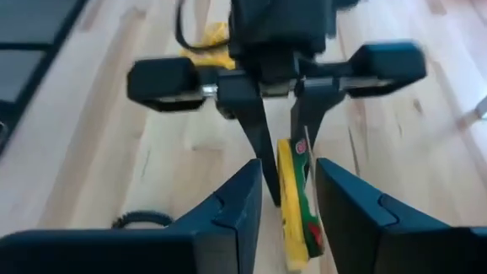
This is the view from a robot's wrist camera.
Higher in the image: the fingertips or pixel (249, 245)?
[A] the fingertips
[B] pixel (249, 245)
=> [A] the fingertips
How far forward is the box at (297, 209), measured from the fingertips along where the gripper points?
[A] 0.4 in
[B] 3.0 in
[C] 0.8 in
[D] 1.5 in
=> [D] 1.5 in
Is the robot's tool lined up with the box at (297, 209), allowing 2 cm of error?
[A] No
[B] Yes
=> [A] No
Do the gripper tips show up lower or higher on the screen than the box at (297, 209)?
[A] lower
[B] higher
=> [B] higher
